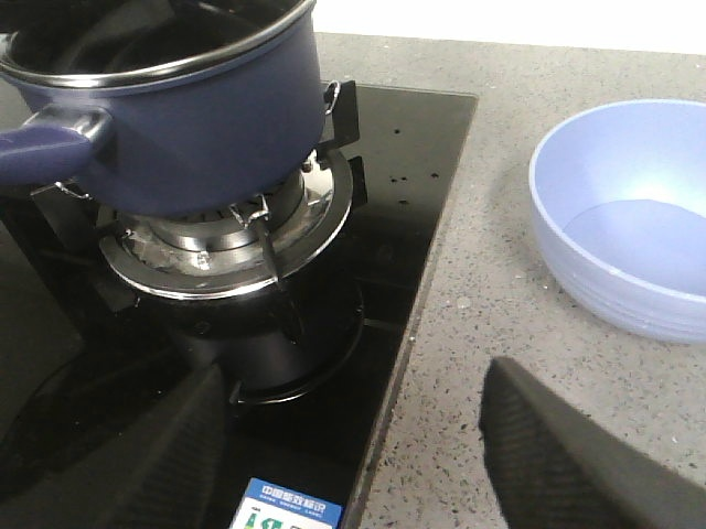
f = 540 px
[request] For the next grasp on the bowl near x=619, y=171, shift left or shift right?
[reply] right
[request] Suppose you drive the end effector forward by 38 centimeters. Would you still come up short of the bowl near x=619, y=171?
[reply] no
